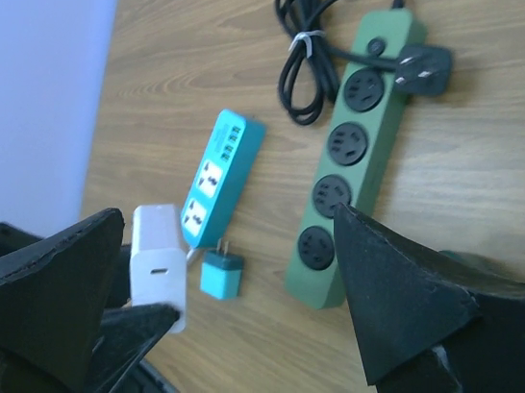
**Question:** Scanning this photo from bottom to top, which do you reach first, the plug or the teal power strip?
**Answer:** The plug

**Question:** If the items were numbered upward starting from the bottom of the picture, which of the teal power strip or the plug gets the larger number?
**Answer:** The teal power strip

